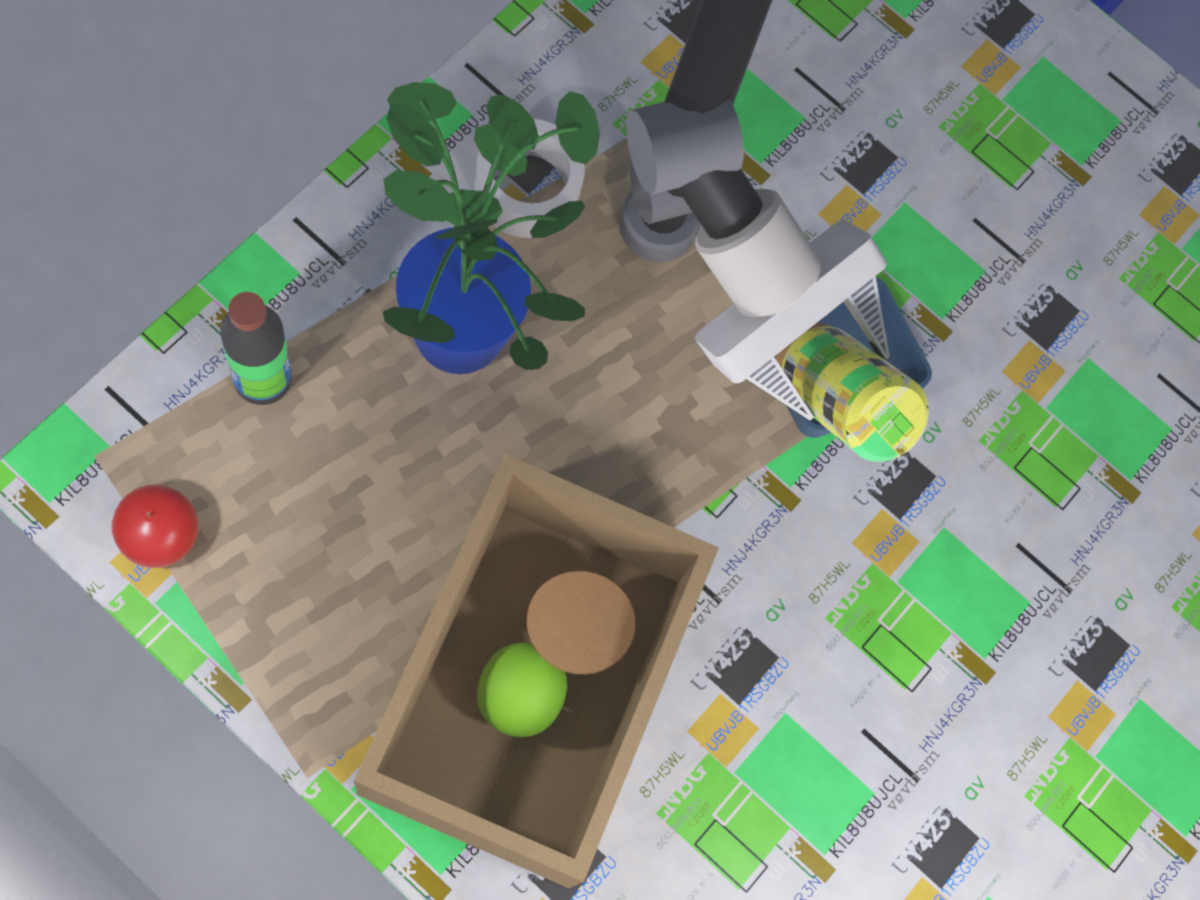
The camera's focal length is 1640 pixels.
### Please tell me whether the coaster near [580, 622] or the jar near [855, 392] is farther from the camera.
The coaster

### Please tell me whether the surface at [1144, 210] or the bottle near [256, 350] is farther from the camera.
The surface at [1144, 210]

### Please tell me whether the surface at [383, 890] or the surface at [830, 731] is farther from the camera.
The surface at [383, 890]

### How much is the distance from the coaster near [580, 622] to the bottle near [256, 350]?
0.36 meters

### I want to know how far the surface at [917, 501] is from the camera.
1.56 meters

### Measure the jar near [855, 392] to the surface at [383, 890], straight line.
1.26 meters

### Camera distance of the surface at [579, 557]?
1.50 meters

### Where along the depth axis is the surface at [948, 375], counting from the camera?
1.60 meters

